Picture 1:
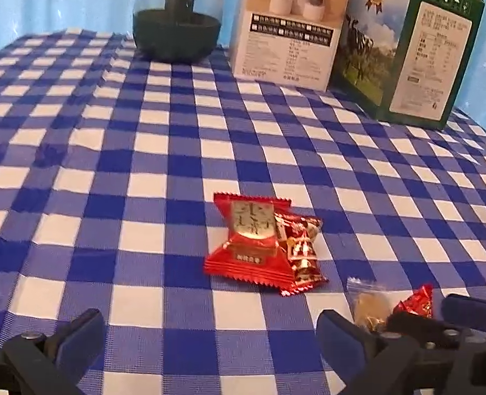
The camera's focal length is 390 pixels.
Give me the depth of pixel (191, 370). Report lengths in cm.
17.5 cm
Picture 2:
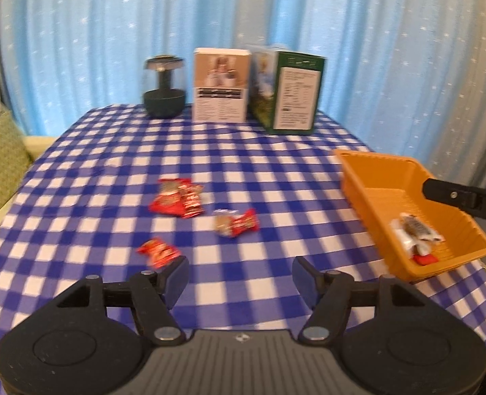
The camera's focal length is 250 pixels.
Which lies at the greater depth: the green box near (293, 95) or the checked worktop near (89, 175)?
The green box
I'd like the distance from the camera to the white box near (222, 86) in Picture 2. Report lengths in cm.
57.3 cm
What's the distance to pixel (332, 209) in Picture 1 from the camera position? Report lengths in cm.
30.3 cm
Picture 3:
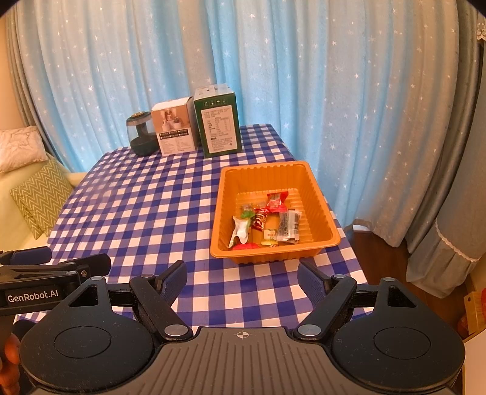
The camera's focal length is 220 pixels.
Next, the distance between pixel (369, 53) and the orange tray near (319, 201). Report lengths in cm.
74.9 cm
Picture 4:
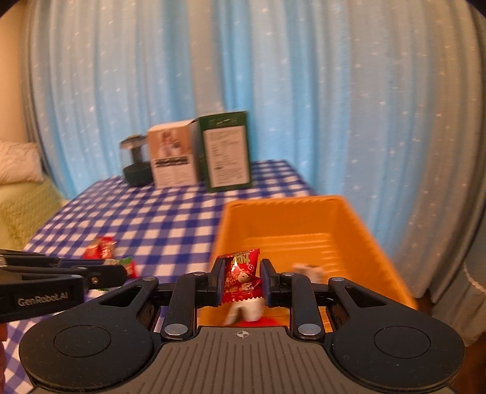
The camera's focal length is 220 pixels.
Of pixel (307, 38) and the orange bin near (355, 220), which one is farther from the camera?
Pixel (307, 38)
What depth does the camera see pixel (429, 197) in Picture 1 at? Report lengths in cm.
35.1 cm
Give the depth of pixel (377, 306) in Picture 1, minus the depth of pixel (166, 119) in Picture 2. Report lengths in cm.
-40.3 cm
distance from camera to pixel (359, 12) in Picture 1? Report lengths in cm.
48.9 cm
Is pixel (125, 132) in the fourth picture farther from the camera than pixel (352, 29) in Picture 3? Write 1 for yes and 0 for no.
1
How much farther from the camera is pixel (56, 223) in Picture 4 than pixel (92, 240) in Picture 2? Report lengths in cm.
22.3 cm
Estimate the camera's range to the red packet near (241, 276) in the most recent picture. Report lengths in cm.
13.2 cm
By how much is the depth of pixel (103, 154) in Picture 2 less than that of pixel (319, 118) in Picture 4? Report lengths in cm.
32.3 cm
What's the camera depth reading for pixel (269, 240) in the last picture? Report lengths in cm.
39.6 cm
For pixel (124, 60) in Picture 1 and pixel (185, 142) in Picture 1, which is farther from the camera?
Pixel (124, 60) in Picture 1
